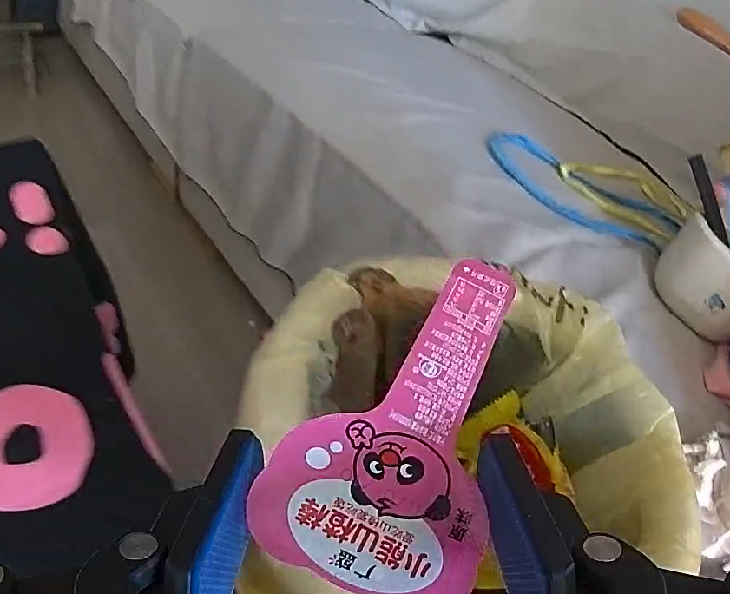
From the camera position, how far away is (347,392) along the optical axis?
257mm

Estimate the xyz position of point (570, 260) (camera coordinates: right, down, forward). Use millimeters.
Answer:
(214, -38, 527)

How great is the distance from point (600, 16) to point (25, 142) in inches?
41.10

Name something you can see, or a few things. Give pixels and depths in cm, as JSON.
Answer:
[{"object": "yellow bag", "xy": [627, 403], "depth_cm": 27.1}, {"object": "pink wrapper", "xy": [379, 499], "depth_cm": 11.0}, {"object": "grey sofa", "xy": [367, 98], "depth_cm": 70.5}]

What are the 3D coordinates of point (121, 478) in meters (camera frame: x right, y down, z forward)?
(-0.092, 0.069, 0.179)

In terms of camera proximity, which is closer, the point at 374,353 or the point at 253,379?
the point at 253,379

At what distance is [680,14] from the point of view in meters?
0.873

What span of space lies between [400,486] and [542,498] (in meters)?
0.033

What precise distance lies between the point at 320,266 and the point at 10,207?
0.471 m

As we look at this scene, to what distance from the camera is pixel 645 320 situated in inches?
19.21

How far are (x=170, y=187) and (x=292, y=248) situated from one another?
0.517m

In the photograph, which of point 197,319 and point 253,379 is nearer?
point 253,379

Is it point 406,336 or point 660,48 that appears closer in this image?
point 406,336

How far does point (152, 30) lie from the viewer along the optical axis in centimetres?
94.2

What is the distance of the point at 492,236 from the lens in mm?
535

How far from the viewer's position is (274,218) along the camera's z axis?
754 millimetres

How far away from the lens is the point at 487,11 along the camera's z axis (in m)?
1.047

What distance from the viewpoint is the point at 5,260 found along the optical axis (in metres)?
0.229
